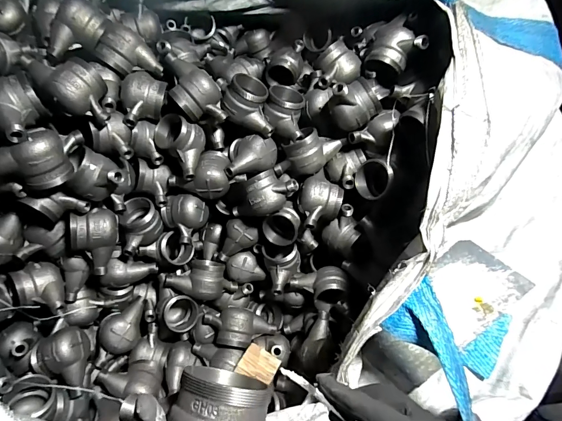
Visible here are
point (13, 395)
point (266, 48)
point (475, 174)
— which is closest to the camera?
point (475, 174)

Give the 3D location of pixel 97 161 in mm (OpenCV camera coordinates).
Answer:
(-326, -86, 578)

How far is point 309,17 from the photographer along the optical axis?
0.860 meters

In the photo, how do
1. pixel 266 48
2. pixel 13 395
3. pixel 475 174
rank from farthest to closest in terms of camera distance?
pixel 266 48 > pixel 13 395 > pixel 475 174

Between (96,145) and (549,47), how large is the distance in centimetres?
81.7

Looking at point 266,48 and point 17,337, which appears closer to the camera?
point 17,337

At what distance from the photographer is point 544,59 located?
60.9cm

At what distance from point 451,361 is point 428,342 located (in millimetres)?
30

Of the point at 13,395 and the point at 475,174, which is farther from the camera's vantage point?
the point at 13,395

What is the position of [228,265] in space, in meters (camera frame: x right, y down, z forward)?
(-0.126, 0.130, 0.797)

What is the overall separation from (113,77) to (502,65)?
2.209ft

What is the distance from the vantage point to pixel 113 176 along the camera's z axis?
56.5cm

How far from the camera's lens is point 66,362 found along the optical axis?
60.7cm

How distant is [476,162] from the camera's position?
1.720ft

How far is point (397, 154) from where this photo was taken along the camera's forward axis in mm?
636

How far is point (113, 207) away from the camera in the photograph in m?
0.675

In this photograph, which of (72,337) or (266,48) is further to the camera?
(266,48)

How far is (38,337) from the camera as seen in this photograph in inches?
25.91

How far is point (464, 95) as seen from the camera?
54.0cm

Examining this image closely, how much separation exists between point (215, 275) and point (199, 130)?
1.039 ft

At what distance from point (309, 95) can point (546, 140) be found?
1.422 ft

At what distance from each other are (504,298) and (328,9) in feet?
2.363

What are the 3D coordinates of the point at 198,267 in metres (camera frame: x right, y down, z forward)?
(-0.193, 0.131, 0.776)
